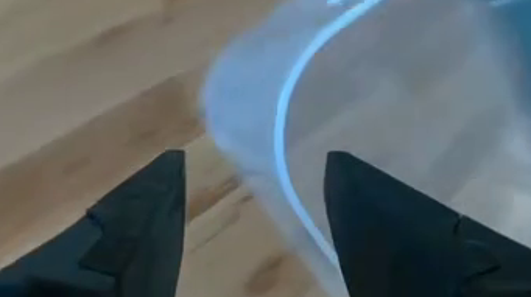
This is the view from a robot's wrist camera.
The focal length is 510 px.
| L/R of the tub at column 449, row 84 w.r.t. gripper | right |
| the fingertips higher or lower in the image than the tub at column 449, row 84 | lower |
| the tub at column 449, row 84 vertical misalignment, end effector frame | 104 millimeters down |
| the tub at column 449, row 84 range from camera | 476 millimeters |
